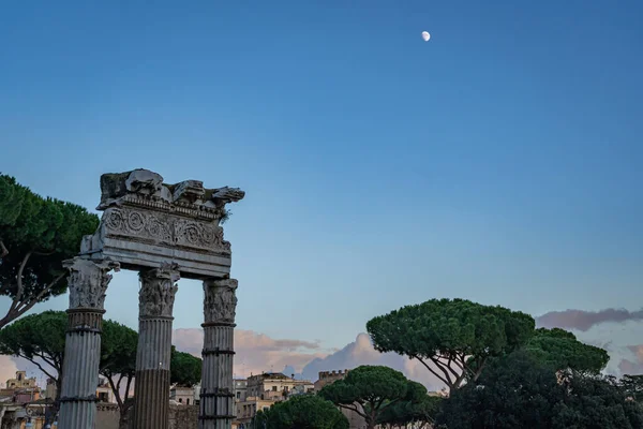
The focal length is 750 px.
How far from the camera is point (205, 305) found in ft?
62.0

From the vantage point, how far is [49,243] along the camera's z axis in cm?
2450

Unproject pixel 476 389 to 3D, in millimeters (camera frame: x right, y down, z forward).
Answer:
(6223, 7041, 30328)

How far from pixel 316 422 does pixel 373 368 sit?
727 cm

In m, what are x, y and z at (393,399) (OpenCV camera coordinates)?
(5.66, 14.46, 59.03)

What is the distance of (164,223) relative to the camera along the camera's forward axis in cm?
1769

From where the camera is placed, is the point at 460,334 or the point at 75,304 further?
the point at 460,334

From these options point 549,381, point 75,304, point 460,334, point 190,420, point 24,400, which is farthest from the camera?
point 24,400

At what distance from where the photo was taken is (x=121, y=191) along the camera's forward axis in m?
17.1

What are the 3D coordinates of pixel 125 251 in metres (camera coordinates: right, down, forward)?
(-4.36, 0.82, 16.81)

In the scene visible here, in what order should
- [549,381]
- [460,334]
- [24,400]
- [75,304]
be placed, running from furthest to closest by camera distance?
[24,400] → [460,334] → [549,381] → [75,304]

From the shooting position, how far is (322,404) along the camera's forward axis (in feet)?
182

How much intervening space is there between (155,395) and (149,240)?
3.46 m

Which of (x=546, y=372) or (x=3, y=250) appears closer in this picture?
(x=3, y=250)

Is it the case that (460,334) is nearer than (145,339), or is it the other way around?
(145,339)

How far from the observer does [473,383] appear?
3128cm

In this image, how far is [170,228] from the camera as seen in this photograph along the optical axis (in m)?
17.8

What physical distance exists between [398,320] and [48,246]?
84.3 feet

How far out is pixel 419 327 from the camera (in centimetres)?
4312

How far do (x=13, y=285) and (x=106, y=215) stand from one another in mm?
10811

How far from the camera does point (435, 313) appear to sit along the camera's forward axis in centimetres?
4350

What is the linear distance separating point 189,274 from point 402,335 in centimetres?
2769

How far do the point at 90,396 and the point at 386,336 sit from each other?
102 feet
